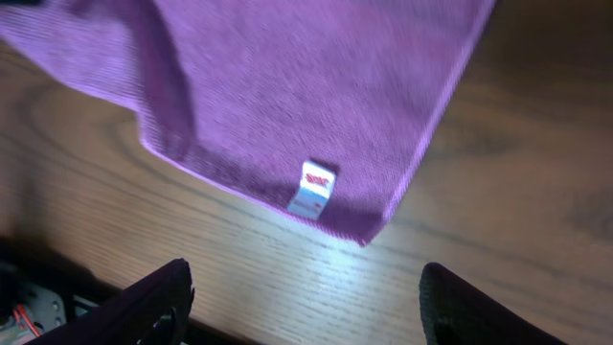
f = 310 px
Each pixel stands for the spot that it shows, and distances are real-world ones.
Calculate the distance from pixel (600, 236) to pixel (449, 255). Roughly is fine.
7 cm
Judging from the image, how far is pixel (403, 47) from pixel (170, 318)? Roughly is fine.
16 cm
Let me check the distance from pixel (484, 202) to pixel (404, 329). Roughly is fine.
10 cm
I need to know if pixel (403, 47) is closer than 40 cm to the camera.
Yes
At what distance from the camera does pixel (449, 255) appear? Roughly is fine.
19 cm
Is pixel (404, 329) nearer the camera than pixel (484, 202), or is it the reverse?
Pixel (484, 202)
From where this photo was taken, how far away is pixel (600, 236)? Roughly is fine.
16 cm
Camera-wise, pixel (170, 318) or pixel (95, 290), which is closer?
Pixel (170, 318)
